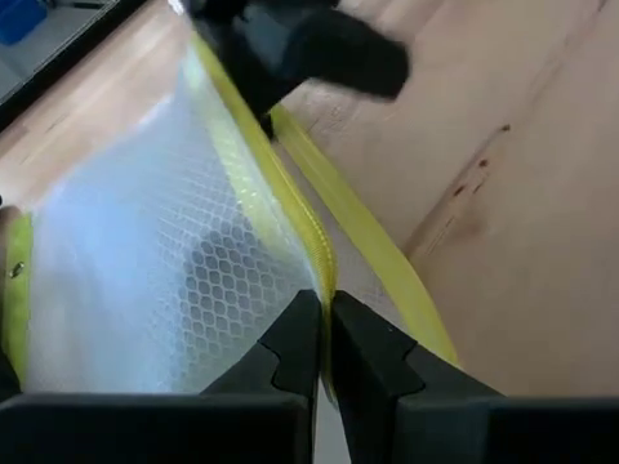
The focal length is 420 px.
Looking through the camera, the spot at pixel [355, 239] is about 21.7 cm away.
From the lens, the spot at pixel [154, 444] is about 3.4 cm away.
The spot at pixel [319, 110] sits 29.6 cm from the camera.
